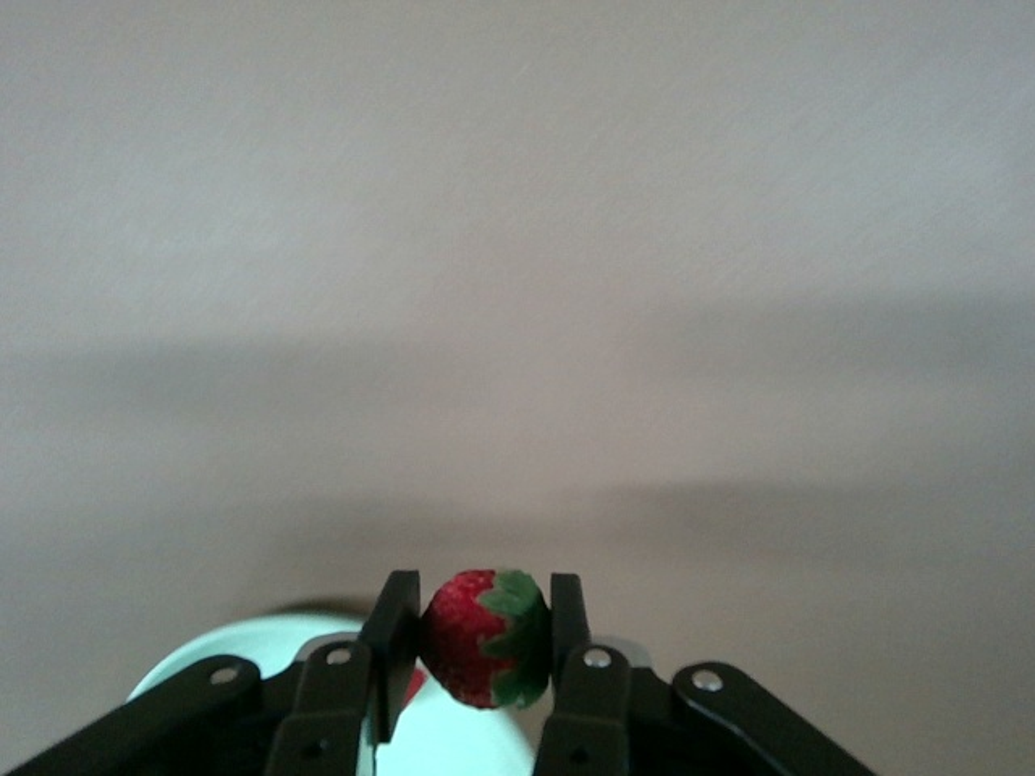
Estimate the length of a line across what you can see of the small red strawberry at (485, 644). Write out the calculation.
True size ≈ 3.0 cm
Edges: (485, 569), (485, 708)
Size in the image = 708 − 569 = 139 px
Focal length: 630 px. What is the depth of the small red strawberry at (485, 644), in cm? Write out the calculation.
Depth = focal length × true size / size in the image = 630 × 3.0 / 139 = 13.6 cm
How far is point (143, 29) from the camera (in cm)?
23.5
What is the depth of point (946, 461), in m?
0.239
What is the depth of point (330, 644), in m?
0.120
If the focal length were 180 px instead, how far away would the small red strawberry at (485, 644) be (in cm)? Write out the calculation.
Depth = focal length × true size / size in the image = 180 × 3.0 / 139 = 3.9 cm
